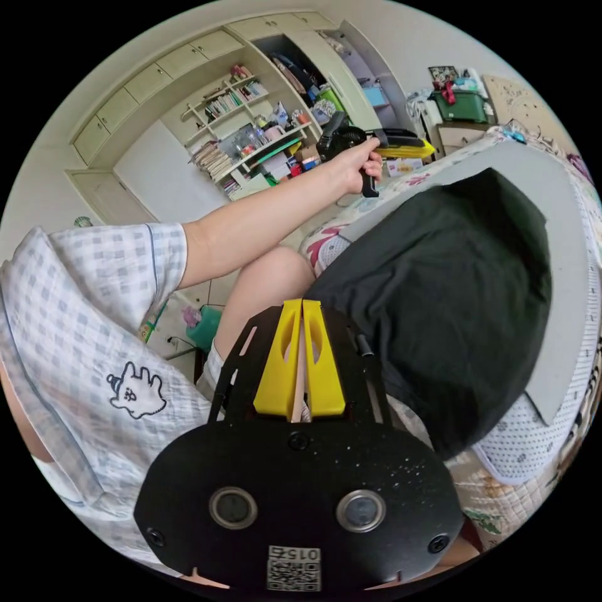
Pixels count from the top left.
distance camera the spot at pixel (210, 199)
187.3 cm
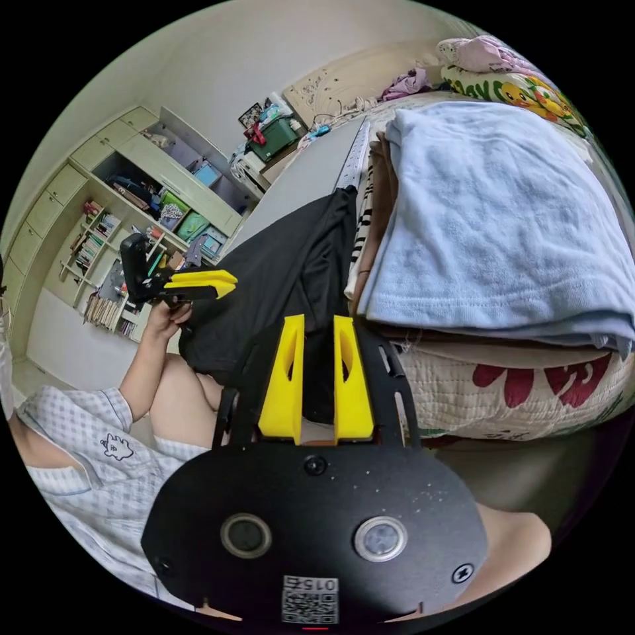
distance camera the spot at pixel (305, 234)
27.5 cm
